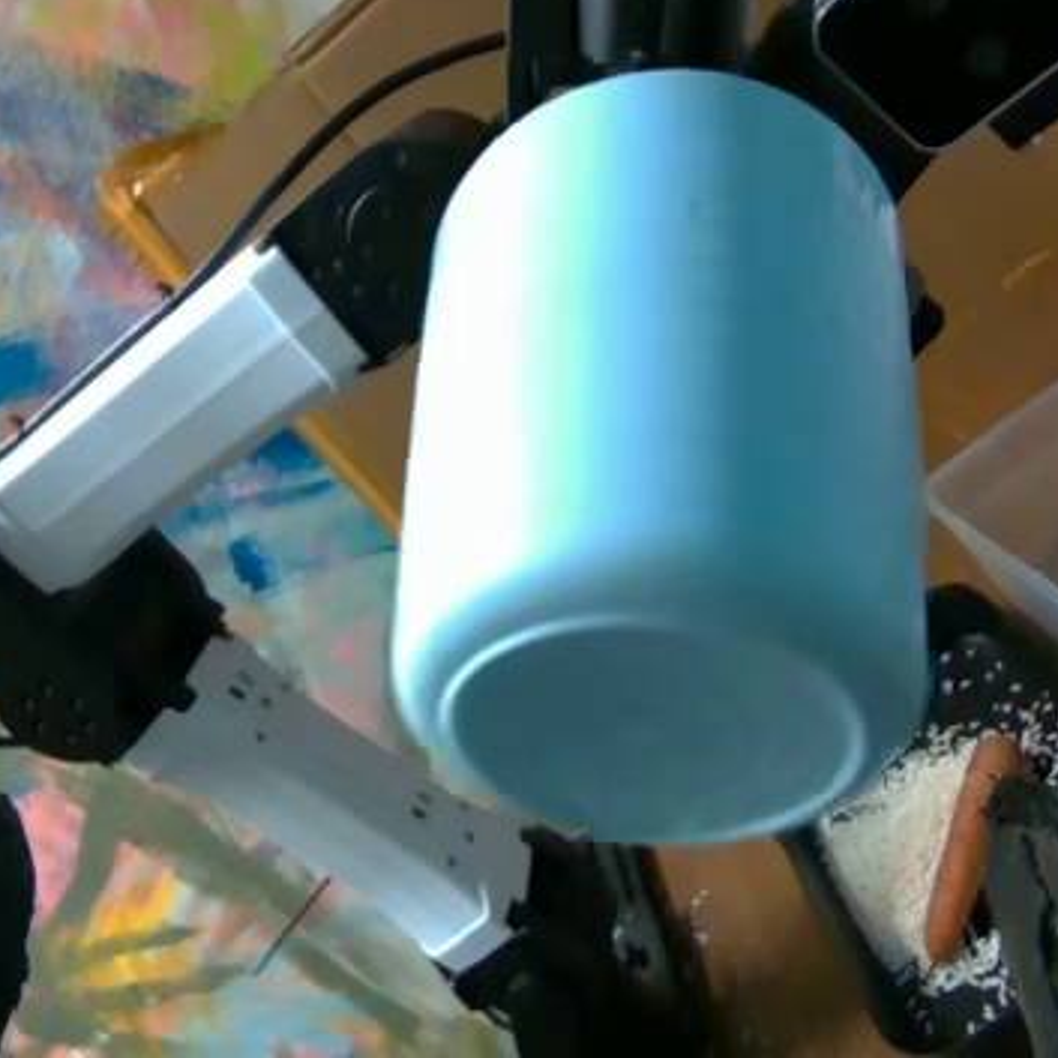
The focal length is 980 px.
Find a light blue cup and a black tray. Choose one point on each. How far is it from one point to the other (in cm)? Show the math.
Light blue cup: pixel (660, 636), depth ≈ 8.6 cm
Black tray: pixel (999, 672), depth ≈ 59.6 cm
Gap across the image ≈ 31.2 cm
Depth gap = 59.6 - 8.6 = 51.0 cm
Distance = √(gap across the image² + depth gap²) = √(31.2² + 51.0²) = 59.8 cm
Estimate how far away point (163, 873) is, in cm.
117.1
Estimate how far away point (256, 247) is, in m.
0.317
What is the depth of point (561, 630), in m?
0.088
